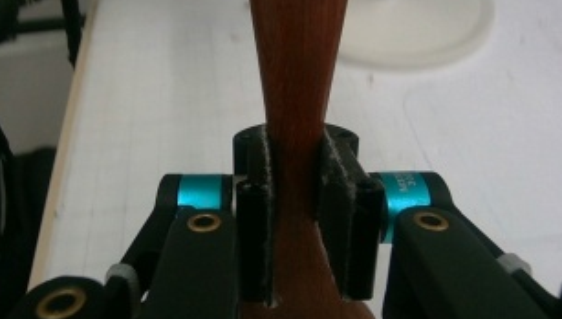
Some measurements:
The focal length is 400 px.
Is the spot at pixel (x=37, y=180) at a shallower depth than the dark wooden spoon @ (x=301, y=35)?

no

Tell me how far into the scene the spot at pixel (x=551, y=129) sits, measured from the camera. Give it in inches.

I'd say 12.6 inches.

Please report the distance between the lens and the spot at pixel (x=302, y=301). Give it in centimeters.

11.0 centimeters from the camera.

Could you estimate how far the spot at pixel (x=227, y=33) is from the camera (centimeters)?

It's about 39.1 centimeters away.

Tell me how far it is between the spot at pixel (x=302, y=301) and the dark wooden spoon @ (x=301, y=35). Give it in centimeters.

About 7.1 centimeters, straight-line.

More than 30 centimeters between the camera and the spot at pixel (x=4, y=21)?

yes

